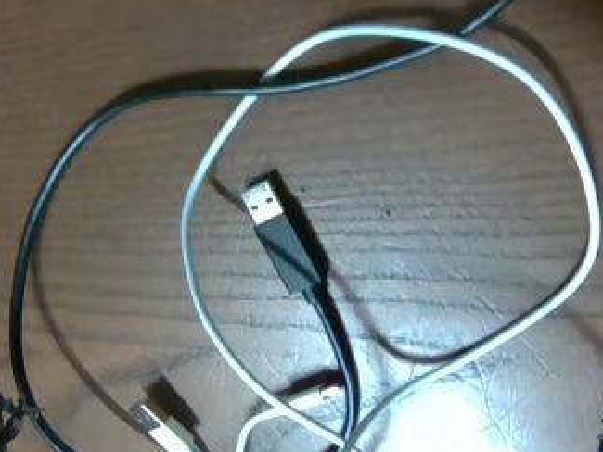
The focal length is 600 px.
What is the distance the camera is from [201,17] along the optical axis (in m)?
0.197

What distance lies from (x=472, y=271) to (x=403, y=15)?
0.083 meters

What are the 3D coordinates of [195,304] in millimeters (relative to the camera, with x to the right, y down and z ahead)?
(-39, 29, 223)

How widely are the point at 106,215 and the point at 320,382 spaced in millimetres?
101

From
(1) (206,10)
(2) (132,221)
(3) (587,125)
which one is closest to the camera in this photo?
(3) (587,125)

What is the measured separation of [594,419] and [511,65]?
0.118 metres

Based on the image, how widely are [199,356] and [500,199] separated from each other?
0.125m

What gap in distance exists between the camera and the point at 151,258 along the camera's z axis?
22.5 centimetres

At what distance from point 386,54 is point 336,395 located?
11.9cm

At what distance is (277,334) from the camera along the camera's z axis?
21.9 cm

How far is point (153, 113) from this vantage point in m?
0.211

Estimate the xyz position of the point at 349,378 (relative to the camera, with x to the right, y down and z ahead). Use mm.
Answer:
(17, 54, 211)

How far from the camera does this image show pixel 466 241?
7.59 inches

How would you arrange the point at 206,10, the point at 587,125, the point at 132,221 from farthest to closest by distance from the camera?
the point at 132,221 > the point at 206,10 > the point at 587,125

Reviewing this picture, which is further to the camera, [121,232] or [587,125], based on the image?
[121,232]

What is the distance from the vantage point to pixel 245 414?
232mm

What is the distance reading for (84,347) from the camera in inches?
9.63

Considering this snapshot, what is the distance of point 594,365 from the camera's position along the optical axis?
19.2 cm

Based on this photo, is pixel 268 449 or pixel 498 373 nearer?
pixel 498 373

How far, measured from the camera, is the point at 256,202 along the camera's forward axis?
7.97 inches

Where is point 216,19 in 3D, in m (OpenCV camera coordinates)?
(-0.028, -0.067, 0.196)

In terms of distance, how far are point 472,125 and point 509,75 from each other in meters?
0.018

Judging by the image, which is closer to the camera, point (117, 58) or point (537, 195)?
point (537, 195)
